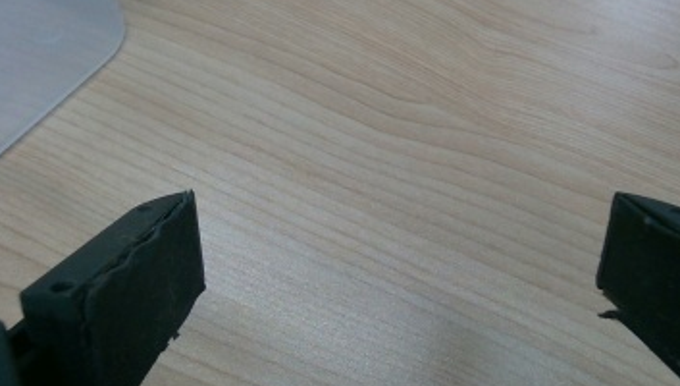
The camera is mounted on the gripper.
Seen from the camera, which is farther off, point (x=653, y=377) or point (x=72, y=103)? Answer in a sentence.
Point (x=72, y=103), it's more distant.
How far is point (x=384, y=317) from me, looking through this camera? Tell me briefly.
Approximately 5.0 inches.
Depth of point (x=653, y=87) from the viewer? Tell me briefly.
Looks like 7.4 inches.
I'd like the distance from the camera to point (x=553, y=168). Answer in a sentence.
It's roughly 6.3 inches from the lens.
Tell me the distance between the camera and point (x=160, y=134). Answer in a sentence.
It's roughly 5.9 inches from the lens.
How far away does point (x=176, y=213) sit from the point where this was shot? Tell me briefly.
3.2 inches, roughly.
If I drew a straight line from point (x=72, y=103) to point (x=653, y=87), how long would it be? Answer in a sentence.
I'd say 9.7 inches.
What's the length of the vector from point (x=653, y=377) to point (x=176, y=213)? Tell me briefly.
Just about 5.7 inches.
